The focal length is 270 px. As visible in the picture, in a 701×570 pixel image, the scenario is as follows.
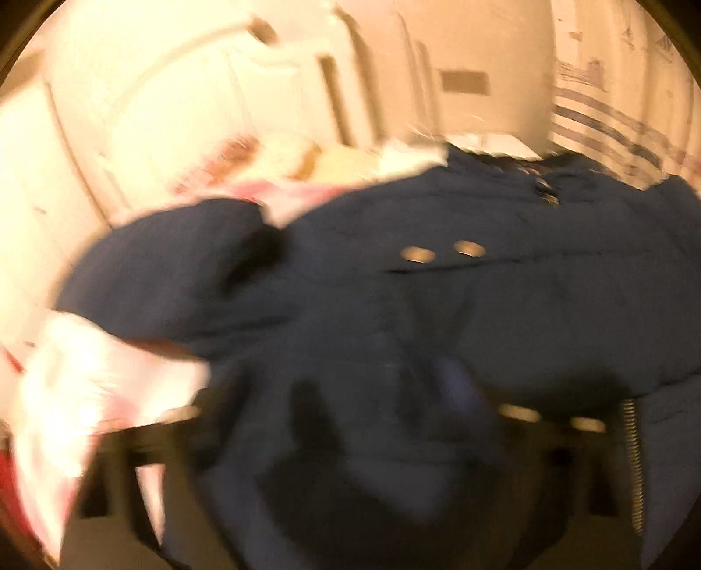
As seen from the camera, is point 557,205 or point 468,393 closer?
point 468,393

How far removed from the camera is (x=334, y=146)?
88.9cm

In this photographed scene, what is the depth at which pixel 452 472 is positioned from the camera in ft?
0.288

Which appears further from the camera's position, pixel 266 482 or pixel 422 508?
pixel 266 482

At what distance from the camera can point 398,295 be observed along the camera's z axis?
16.7 cm

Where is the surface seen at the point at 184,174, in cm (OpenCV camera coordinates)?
(-78.4, -54.2, 102.7)

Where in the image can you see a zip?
(632, 460)

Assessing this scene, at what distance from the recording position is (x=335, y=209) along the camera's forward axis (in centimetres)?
24.7

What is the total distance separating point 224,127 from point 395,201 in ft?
3.269

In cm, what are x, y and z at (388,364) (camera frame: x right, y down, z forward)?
(2.0, 4.0, 13.7)

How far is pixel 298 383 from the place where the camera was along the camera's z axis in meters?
0.140

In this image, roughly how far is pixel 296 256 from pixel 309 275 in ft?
0.099

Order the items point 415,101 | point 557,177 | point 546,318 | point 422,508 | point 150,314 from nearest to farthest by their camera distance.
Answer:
point 422,508
point 546,318
point 150,314
point 557,177
point 415,101

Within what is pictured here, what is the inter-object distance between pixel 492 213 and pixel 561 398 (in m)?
0.156

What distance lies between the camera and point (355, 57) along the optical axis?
0.627 metres

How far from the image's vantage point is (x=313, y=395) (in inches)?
5.24

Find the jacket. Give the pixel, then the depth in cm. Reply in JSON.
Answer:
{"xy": [438, 307], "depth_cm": 15.6}

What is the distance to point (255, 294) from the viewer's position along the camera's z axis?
179mm

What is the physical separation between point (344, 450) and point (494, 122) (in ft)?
3.495
